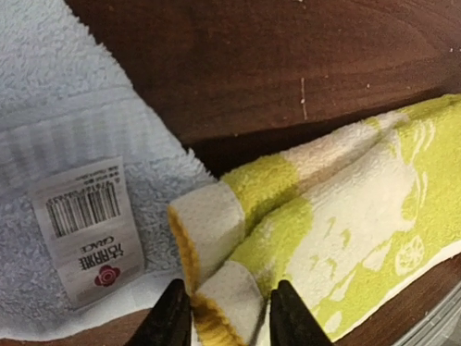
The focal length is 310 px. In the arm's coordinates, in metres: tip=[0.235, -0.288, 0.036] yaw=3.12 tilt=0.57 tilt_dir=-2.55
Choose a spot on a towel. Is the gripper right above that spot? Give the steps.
Towel: at (345, 216)
Going straight down, the gripper lands at: (230, 294)
Offset right in the picture ≈ 0.058 m
Offset up in the picture ≈ 0.014 m
Picture right, in the arm's axes = (cos(yaw), sin(yaw)) = (cos(3.12), sin(3.12)) = (-1.000, 0.022)
Picture up, in the arm's axes = (-sin(yaw), cos(yaw)) = (-0.022, -1.000)
Move = offset right * picture right + offset up * picture up = 0.058 * (-1.000, 0.022) + 0.014 * (-0.022, -1.000) = (-0.058, -0.013) m
Goal = tip + move = (0.235, -0.288) + (-0.058, -0.013) = (0.177, -0.301) m
Distance to move = sqrt((-0.058)^2 + (-0.013)^2) = 0.059 m
Lined up (within 0.02 m)? 0.059 >= 0.02, so no
